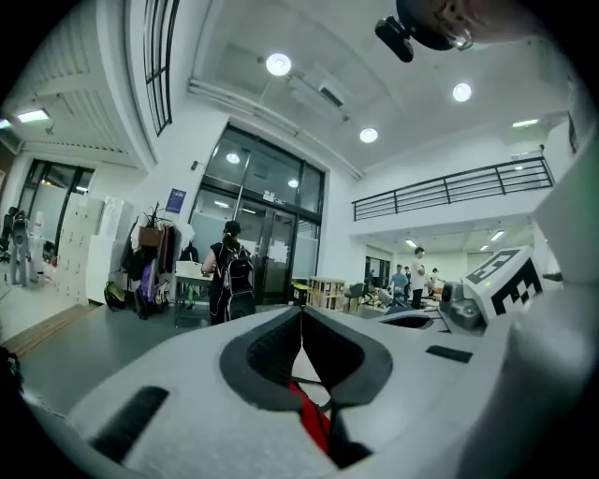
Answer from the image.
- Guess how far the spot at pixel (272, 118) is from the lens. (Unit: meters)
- Depth: 3.042 meters.
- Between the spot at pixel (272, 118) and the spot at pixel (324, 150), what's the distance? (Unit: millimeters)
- It's about 1843 millimeters.
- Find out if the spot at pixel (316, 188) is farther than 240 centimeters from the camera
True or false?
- true
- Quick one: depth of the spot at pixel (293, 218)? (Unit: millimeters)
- Its depth is about 3953 millimeters.
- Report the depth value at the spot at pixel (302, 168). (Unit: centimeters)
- It's roughly 428.8 centimeters from the lens.
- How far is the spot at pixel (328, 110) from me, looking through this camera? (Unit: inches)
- It's about 118.3 inches away.
